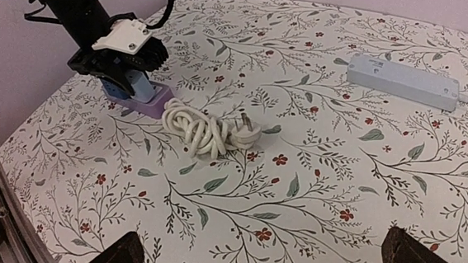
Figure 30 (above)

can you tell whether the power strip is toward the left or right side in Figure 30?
Right

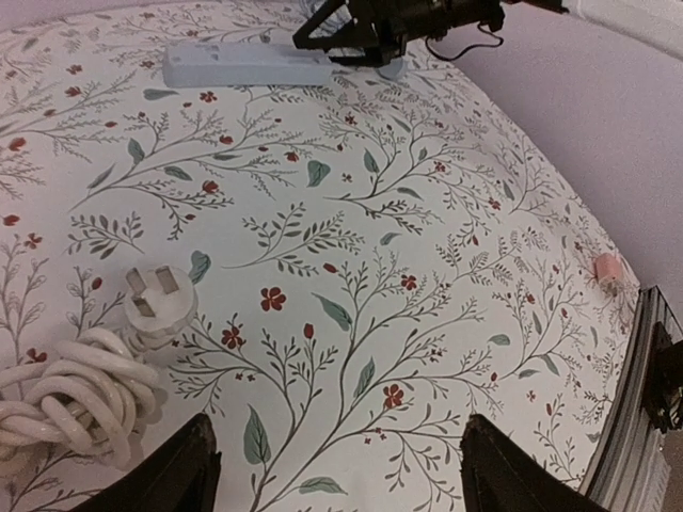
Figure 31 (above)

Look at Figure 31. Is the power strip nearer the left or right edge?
Left

